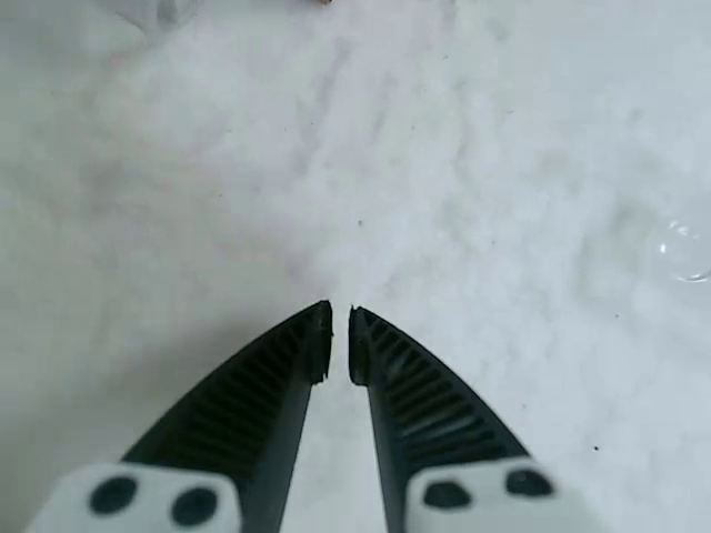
Euclidean distance the surface at (511, 314) to the surface at (456, 478) (cm): 12
the surface at (184, 285) camera distance (cm): 16
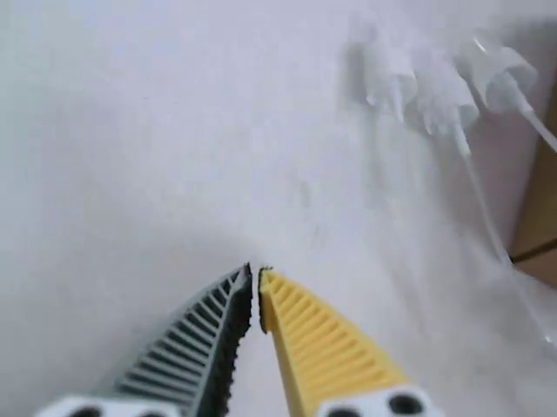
Euclidean distance the surface at (492, 172) to the surface at (438, 387) (cm): 10
the surface at (383, 300) camera distance (cm): 17
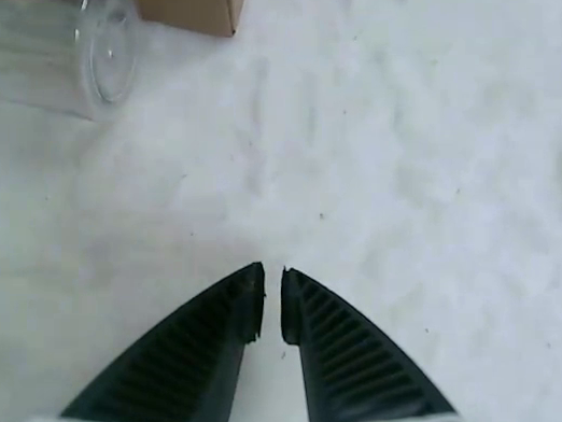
Euclidean distance the surface at (361, 86) to the surface at (4, 270) (cm): 13
the surface at (4, 270) camera distance (cm): 15
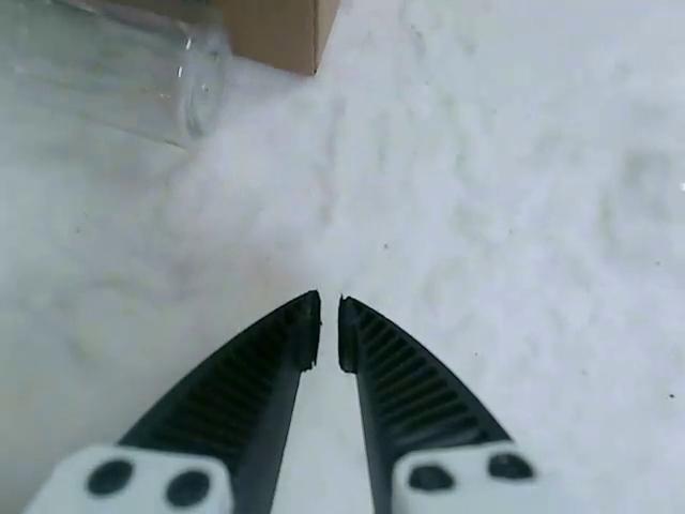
Euclidean distance the surface at (184, 272) to the surface at (559, 224) (cm): 14
the surface at (546, 59) camera distance (cm): 20
